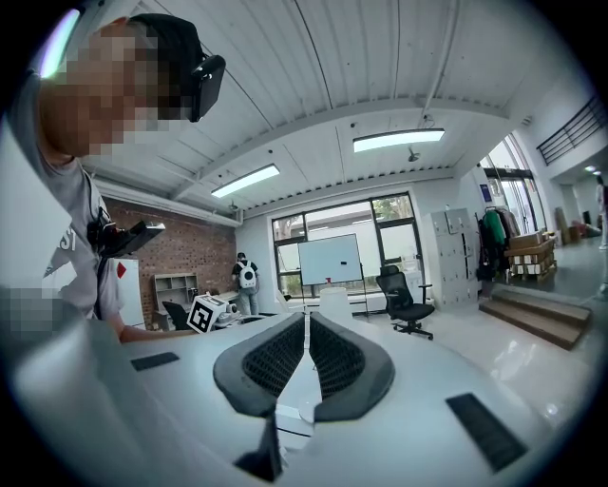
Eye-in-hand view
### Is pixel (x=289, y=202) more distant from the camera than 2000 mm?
Yes

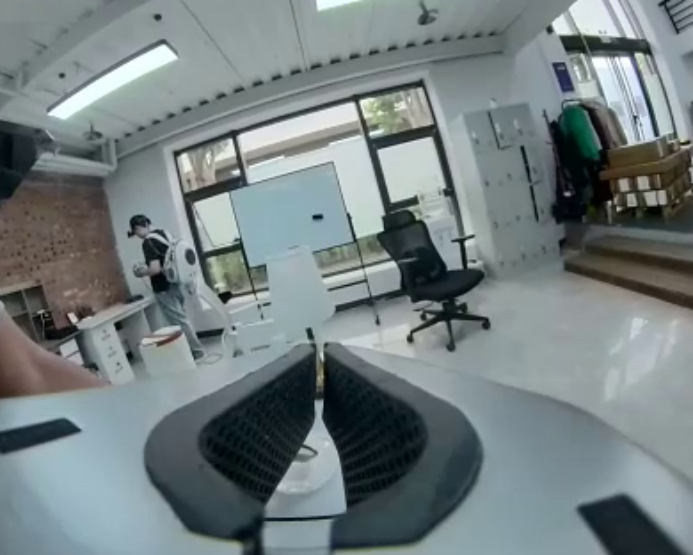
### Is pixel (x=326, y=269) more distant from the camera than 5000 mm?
No

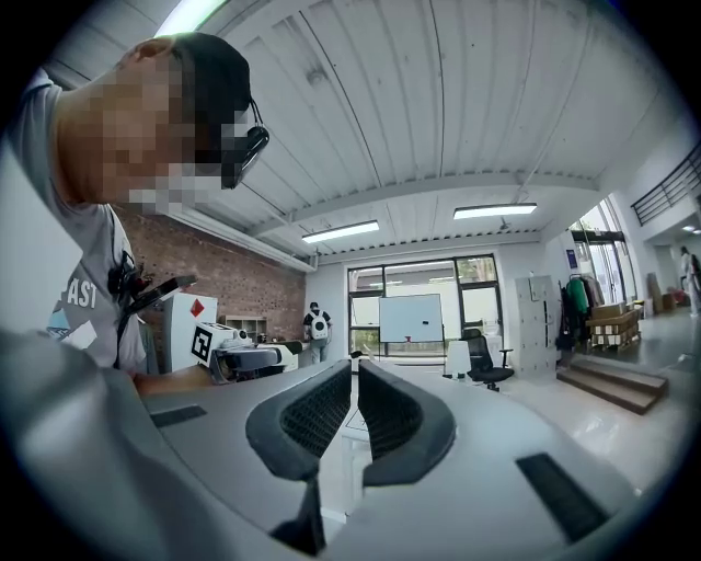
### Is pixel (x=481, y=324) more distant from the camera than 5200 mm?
No

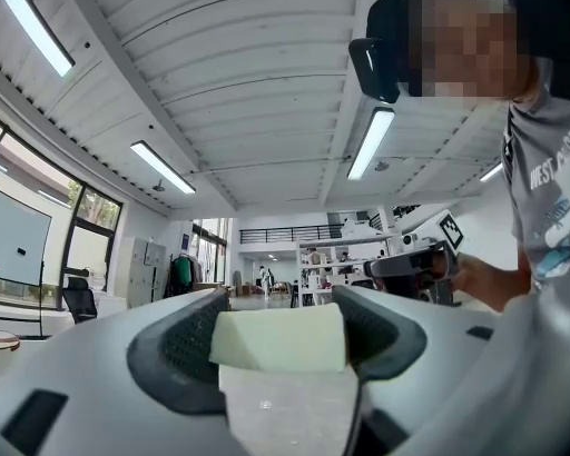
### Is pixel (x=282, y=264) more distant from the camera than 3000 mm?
Yes

